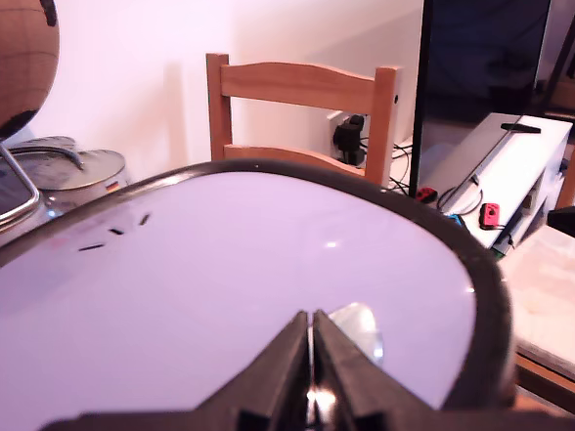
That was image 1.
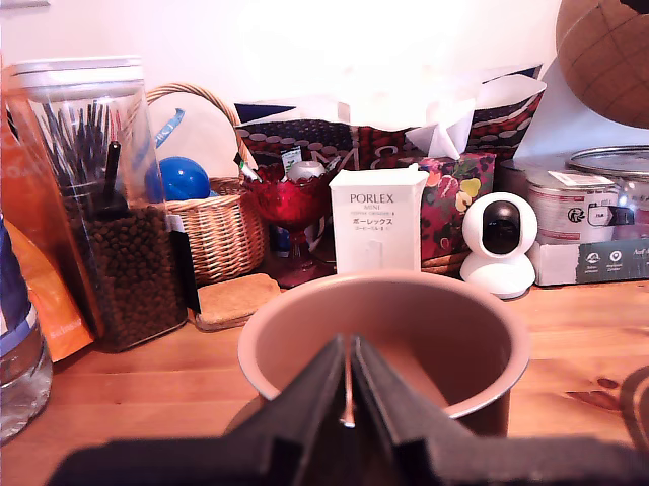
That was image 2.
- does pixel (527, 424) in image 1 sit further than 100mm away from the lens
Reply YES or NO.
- NO
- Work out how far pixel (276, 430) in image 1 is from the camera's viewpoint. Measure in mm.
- approx. 80mm
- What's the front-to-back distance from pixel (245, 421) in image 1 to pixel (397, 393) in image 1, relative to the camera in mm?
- approx. 22mm
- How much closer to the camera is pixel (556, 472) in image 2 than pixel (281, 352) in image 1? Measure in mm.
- 51mm
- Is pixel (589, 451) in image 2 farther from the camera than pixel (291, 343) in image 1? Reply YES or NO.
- NO
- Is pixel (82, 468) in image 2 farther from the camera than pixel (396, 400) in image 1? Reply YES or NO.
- NO
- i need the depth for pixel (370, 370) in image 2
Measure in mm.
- approx. 106mm
